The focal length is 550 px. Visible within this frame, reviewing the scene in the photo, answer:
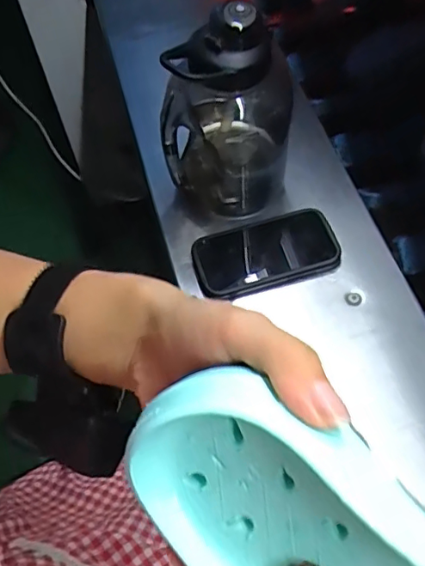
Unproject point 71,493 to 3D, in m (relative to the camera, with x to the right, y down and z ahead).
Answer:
(-0.128, 0.191, 0.503)

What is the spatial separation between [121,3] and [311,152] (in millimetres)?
387

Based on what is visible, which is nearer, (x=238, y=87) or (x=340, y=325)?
(x=238, y=87)

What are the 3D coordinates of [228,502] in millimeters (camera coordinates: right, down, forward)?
(6, 79, 200)

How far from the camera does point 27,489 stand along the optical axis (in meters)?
0.51

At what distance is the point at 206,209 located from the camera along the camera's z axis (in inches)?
24.64

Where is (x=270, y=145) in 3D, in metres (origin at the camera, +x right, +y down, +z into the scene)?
(0.063, -0.150, 0.599)

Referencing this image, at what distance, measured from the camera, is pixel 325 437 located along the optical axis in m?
0.18

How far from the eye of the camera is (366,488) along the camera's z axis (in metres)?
0.17

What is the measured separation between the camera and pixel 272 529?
194mm

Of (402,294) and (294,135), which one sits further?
(294,135)

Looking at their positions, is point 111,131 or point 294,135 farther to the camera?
point 111,131

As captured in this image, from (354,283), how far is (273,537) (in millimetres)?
426

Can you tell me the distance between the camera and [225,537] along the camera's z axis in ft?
0.66

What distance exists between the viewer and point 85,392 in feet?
0.92

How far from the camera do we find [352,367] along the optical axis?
54.2cm

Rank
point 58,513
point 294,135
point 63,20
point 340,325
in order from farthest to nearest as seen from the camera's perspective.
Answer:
point 63,20
point 294,135
point 340,325
point 58,513

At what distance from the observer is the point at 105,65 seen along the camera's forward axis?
3.655ft

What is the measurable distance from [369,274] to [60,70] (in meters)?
0.92

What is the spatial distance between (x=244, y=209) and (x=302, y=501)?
46.1 centimetres

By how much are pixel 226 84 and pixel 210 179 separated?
13.0cm

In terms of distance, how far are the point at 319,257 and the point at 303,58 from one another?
42.9 centimetres

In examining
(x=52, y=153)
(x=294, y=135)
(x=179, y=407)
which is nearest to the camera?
(x=179, y=407)
